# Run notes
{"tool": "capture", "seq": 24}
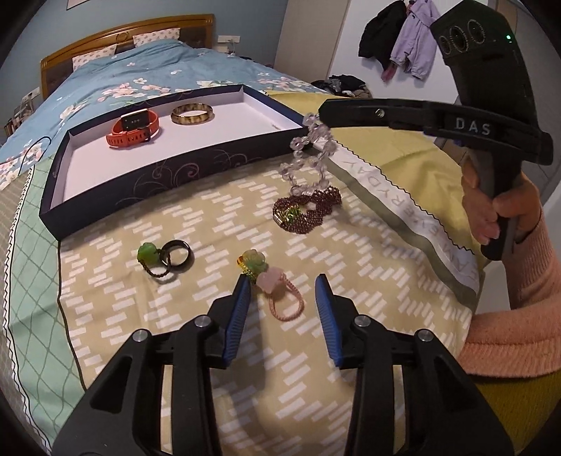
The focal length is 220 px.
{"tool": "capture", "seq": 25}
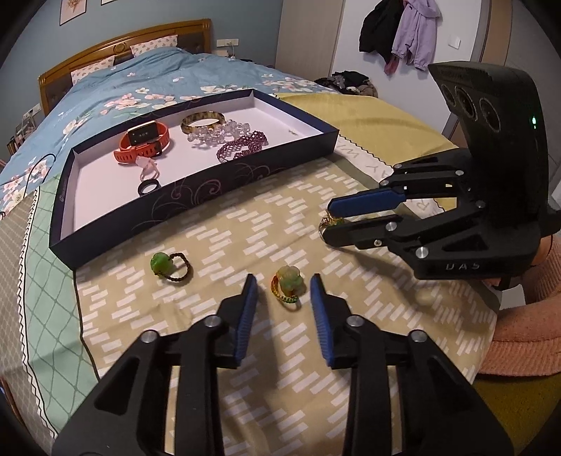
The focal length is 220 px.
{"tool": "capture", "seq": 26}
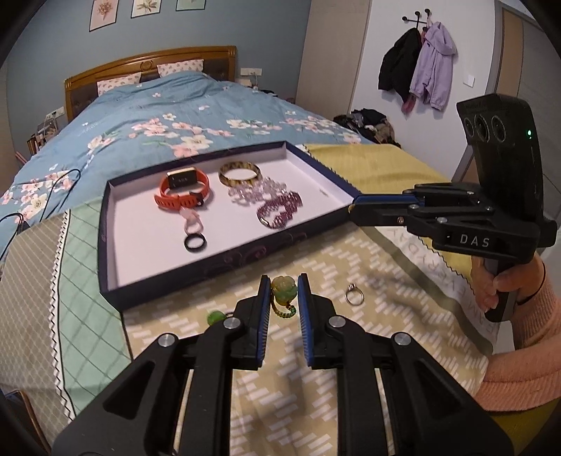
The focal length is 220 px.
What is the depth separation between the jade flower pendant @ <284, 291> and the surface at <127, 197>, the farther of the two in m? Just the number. 0.124
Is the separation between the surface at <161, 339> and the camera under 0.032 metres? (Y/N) N
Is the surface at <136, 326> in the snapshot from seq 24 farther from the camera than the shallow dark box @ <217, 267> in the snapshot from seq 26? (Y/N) N
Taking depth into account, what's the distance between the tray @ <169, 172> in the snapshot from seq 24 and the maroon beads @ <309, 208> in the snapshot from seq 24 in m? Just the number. 0.122
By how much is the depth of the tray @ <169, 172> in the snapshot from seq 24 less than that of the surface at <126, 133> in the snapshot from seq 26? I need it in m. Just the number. 0.357
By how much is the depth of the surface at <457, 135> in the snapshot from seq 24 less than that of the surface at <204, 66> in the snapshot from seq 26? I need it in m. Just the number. 1.480
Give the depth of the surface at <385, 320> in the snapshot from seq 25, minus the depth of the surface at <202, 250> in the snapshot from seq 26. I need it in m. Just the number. -0.081
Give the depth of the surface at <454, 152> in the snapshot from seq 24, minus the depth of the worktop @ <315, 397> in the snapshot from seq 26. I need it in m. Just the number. 0.989
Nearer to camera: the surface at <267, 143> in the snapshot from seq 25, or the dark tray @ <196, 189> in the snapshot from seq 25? dark tray @ <196, 189> in the snapshot from seq 25
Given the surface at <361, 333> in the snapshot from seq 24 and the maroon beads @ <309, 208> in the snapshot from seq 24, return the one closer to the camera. surface at <361, 333> in the snapshot from seq 24
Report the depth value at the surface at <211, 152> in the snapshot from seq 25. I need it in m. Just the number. 0.218
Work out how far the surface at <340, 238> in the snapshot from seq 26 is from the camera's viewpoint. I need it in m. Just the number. 0.243
